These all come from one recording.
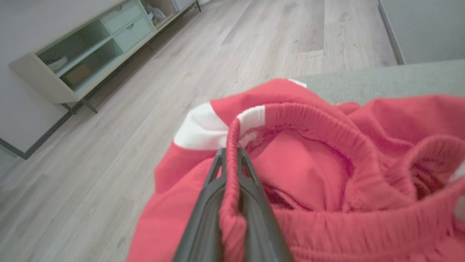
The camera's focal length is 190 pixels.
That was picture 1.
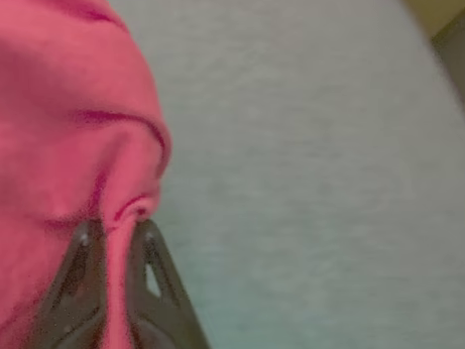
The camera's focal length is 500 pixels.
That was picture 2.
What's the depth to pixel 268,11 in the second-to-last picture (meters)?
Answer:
around 1.67m
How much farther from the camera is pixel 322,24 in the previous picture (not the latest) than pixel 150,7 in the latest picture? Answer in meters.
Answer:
0.99m
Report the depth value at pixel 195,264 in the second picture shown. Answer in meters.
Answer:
around 0.14m
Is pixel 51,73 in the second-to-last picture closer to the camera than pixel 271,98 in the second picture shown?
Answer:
no
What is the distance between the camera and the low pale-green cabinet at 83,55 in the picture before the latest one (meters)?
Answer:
around 1.34m
